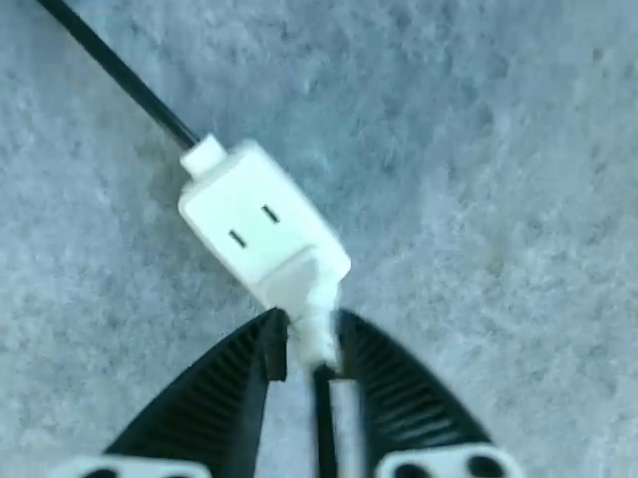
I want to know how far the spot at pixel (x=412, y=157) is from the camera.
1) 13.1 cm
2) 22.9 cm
1)
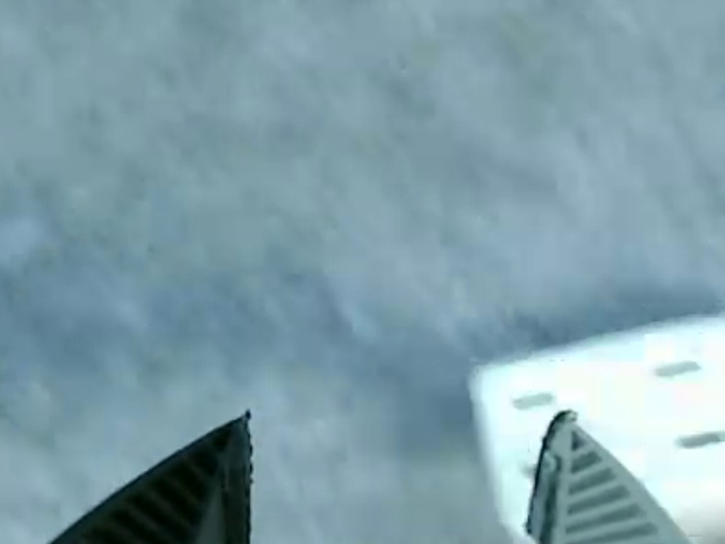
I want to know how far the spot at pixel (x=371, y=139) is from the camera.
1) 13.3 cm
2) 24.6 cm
1)
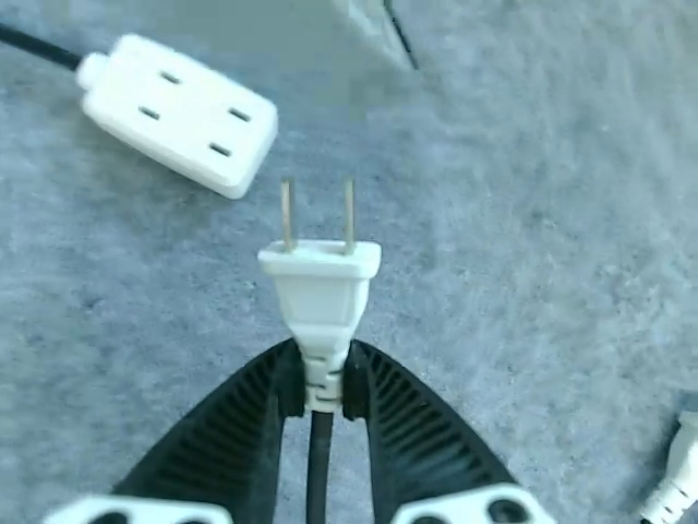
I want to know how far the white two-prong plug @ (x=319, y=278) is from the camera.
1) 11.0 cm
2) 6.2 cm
1)
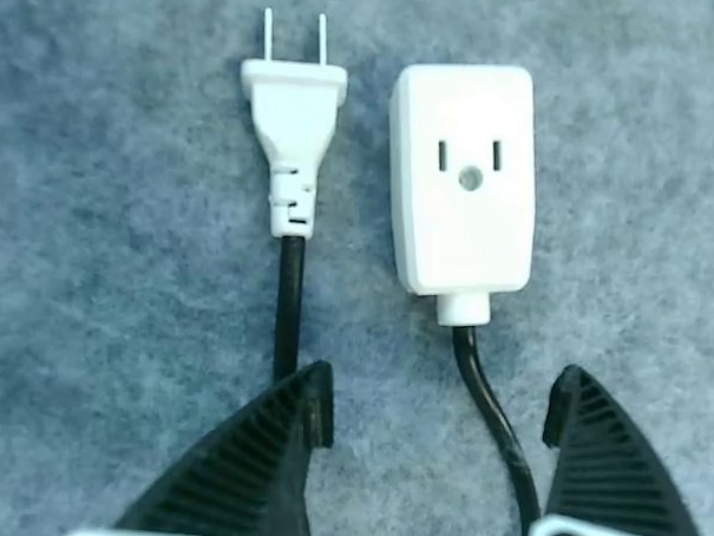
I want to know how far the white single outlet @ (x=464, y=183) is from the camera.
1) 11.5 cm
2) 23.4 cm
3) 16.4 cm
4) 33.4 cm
1)
